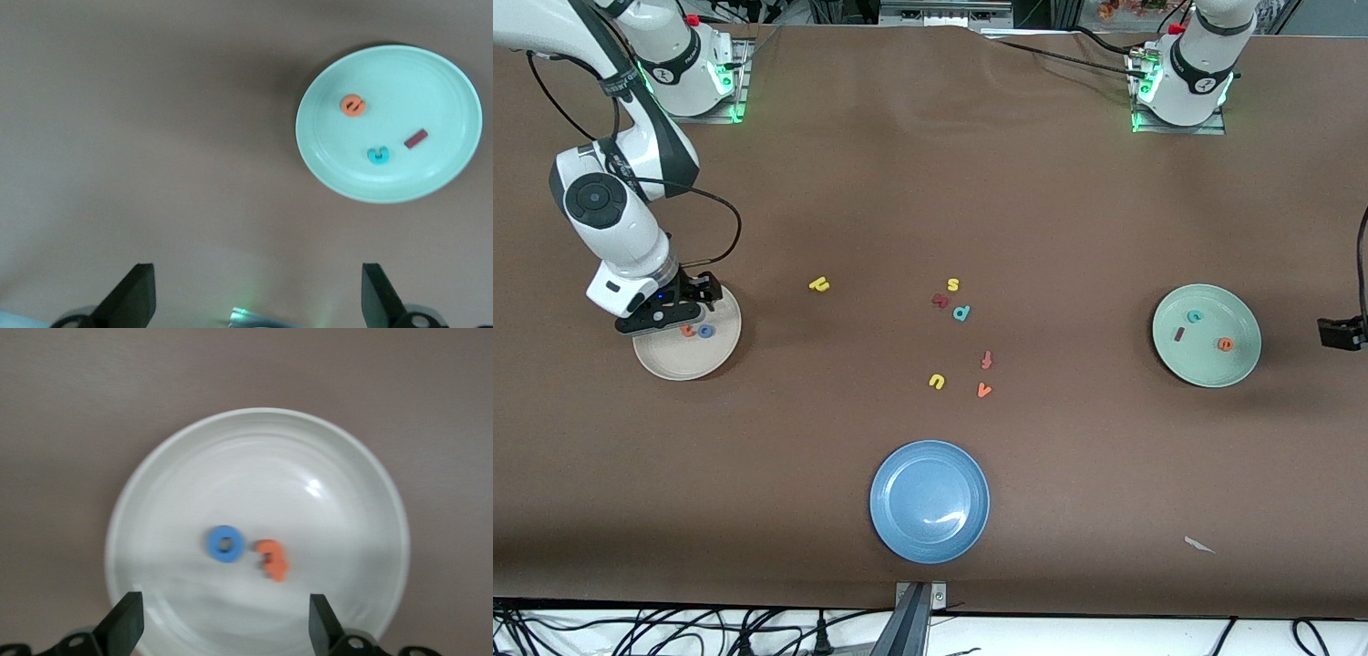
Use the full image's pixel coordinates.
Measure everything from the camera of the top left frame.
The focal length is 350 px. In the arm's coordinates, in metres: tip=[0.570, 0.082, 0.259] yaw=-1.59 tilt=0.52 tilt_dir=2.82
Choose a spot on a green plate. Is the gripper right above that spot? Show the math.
Green plate: at (442, 89)
Spot straight below the gripper: (310, 63)
Offset right in the picture ≈ 0.139 m
Offset up in the picture ≈ -0.021 m
Picture right, in the arm's axes = (cos(yaw), sin(yaw)) = (cos(-1.59), sin(-1.59)) = (-0.019, -1.000)
Picture up, in the arm's axes = (-sin(yaw), cos(yaw)) = (1.000, -0.019)
Move = offset right × picture right + offset up × picture up = 0.139 × (-0.019, -1.000) + (-0.021) × (1.000, -0.019) = (-0.024, -0.139) m
Target = tip + move = (0.570, 0.082) + (-0.024, -0.139) = (0.546, -0.057) m
Distance to move = √((-0.024)² + (-0.139)²) = 0.141 m
Lined up (within 0.02 m)? 0.141 ≥ 0.02, so no
